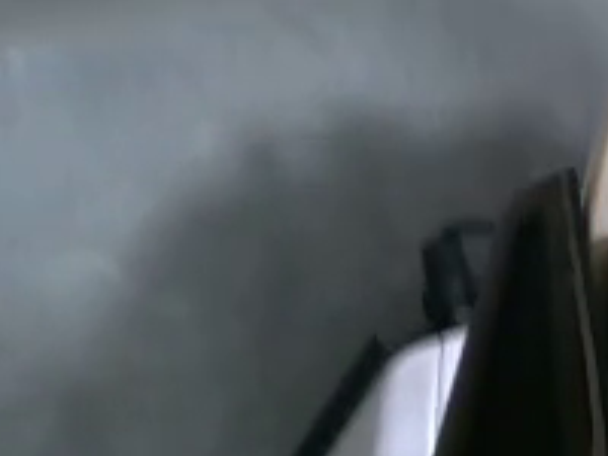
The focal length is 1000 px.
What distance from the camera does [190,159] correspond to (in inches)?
29.07

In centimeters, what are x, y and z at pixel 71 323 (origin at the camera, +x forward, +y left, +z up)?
(73.3, 15.5, -6.7)

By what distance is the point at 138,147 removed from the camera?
2.407 feet

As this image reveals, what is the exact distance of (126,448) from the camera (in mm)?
737

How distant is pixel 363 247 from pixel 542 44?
0.698 feet

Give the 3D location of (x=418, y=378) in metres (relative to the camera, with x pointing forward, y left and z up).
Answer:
(0.499, -0.059, -0.076)

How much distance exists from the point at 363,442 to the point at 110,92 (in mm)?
343

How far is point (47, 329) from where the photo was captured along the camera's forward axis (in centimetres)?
73.1

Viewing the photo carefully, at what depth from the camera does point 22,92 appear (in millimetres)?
723

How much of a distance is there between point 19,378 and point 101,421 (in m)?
0.061

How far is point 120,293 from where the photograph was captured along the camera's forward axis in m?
0.736

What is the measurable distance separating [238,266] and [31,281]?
5.41 inches

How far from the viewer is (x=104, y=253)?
0.734 metres

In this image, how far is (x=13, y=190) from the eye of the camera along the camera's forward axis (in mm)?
726

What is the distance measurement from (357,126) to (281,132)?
2.20 inches

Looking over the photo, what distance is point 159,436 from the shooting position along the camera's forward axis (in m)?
0.742

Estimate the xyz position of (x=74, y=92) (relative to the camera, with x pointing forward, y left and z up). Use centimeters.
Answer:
(72.7, 15.0, 9.2)
